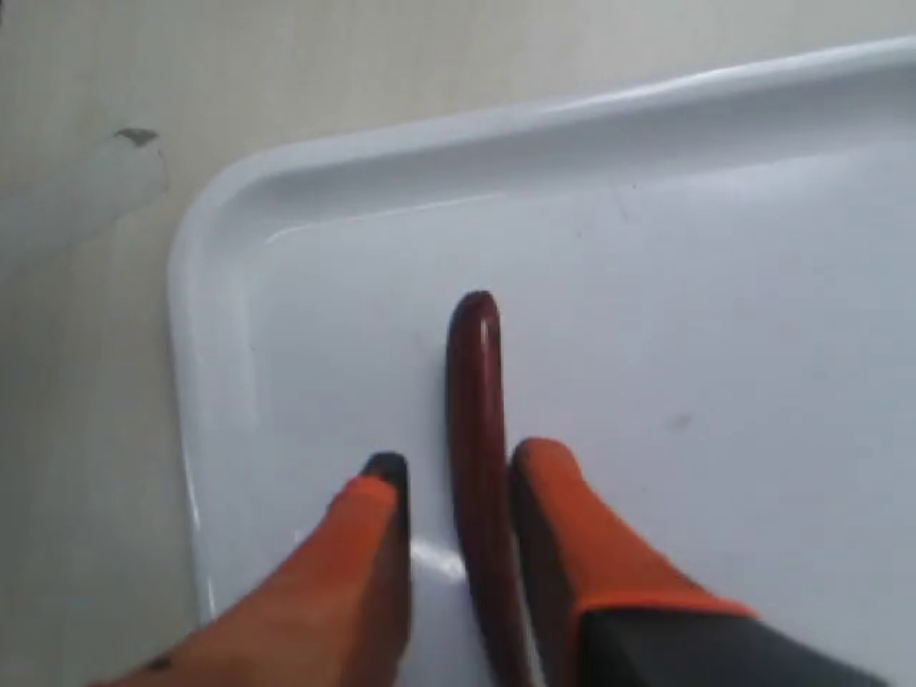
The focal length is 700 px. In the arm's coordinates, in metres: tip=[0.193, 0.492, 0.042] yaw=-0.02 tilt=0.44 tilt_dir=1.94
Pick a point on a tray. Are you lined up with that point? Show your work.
Tray: pixel (717, 285)
Spot straight below the gripper: (482, 486)
Error right in the image ≈ 0.050 m
Error up in the image ≈ 0.042 m
Image right, in the arm's axes = (cos(yaw), sin(yaw)) = (cos(-0.02), sin(-0.02)) = (1.000, -0.020)
Image up, in the arm's axes = (-sin(yaw), cos(yaw)) = (0.020, 1.000)
Move = error right × image right + error up × image up = 0.050 × (1.000, -0.020) + 0.042 × (0.020, 1.000) = (0.051, 0.041) m
Target = tip + move = (0.193, 0.492) + (0.051, 0.041) = (0.244, 0.533) m
Length of the move = √(0.051² + 0.041²) = 0.065 m
Lined up (within 0.02 m)? 0.065 ≥ 0.02, so no
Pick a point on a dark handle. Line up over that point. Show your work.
Dark handle: pixel (475, 385)
Spot straight below the gripper: (482, 486)
Error right in the image ≈ -0.001 m
Error up in the image ≈ 0.020 m
Image right, in the arm's axes = (cos(yaw), sin(yaw)) = (cos(-0.02), sin(-0.02)) = (1.000, -0.020)
Image up, in the arm's axes = (-sin(yaw), cos(yaw)) = (0.020, 1.000)
Move = error right × image right + error up × image up = -0.001 × (1.000, -0.020) + 0.020 × (0.020, 1.000) = (-0.001, 0.020) m
Target = tip + move = (0.193, 0.492) + (-0.001, 0.020) = (0.192, 0.512) m
Length of the move = √((-0.001)² + 0.020²) = 0.02002 m
Lined up before the move (within 0.02 m)? 0.02002 ≥ 0.02, so no
